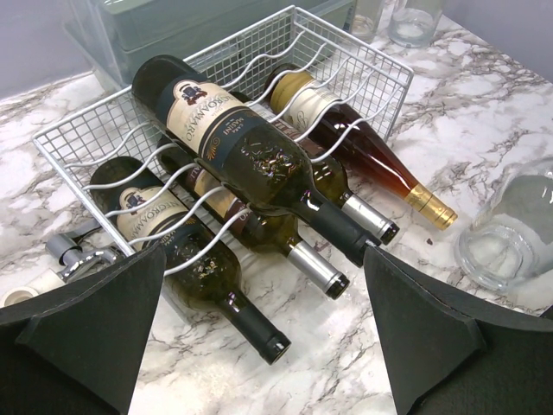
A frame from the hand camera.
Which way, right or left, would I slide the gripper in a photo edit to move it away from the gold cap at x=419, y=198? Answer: left
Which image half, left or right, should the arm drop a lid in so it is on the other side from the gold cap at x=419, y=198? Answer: left
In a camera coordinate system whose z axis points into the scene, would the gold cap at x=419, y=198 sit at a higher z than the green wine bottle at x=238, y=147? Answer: yes
